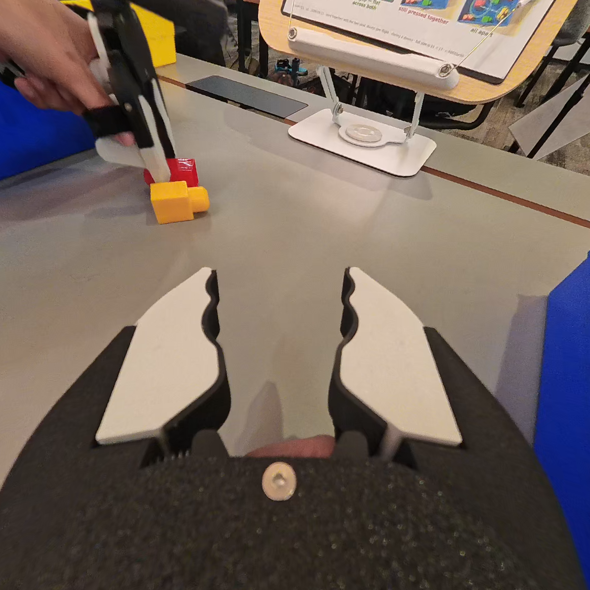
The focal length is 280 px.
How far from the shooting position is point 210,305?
9.7 cm

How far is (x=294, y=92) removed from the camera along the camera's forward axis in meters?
0.603

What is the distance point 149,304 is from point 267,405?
5.26 inches

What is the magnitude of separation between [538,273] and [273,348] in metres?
0.301

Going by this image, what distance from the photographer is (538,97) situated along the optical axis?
3298mm

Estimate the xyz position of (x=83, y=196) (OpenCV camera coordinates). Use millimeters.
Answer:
(-251, -117, 313)

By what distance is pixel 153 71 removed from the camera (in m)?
0.272

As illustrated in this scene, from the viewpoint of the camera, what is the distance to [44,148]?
1.094 ft

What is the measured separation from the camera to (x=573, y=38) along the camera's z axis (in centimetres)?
138.2

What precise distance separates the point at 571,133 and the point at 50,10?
245.0 centimetres

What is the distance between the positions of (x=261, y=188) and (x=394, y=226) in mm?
176

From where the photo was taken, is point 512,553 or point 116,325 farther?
point 116,325

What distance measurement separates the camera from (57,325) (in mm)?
214

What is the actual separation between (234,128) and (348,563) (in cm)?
54.5

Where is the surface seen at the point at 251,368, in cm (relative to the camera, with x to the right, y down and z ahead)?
(-3.4, 5.6, 21.1)

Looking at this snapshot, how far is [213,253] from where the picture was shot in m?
0.281

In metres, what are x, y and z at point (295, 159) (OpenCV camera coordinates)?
(-0.002, -0.208, 0.418)

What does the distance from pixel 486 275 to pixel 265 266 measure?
0.762ft

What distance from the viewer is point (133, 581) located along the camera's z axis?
0.039 m

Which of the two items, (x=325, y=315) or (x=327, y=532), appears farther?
(x=325, y=315)

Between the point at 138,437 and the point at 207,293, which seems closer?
the point at 138,437

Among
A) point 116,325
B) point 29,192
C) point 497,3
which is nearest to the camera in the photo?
point 116,325

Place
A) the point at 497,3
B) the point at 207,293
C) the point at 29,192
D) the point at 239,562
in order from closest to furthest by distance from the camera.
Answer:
the point at 239,562 < the point at 207,293 < the point at 497,3 < the point at 29,192
